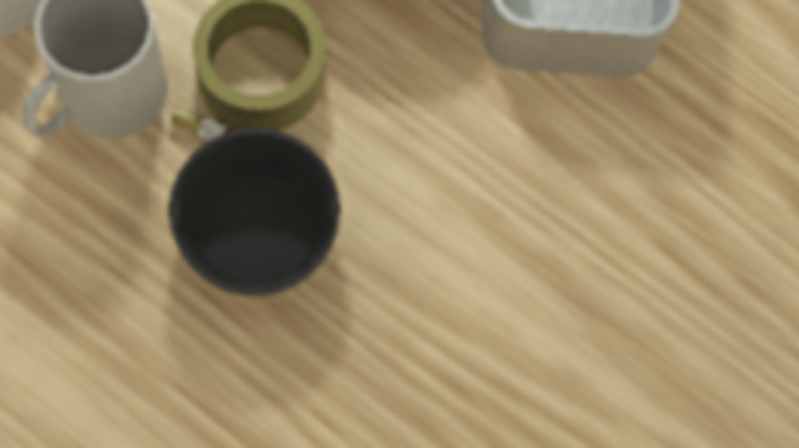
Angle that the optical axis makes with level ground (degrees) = 72
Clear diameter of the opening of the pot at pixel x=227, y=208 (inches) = 4.5
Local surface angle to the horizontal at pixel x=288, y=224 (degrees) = 0
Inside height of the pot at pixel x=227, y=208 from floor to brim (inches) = 2.0
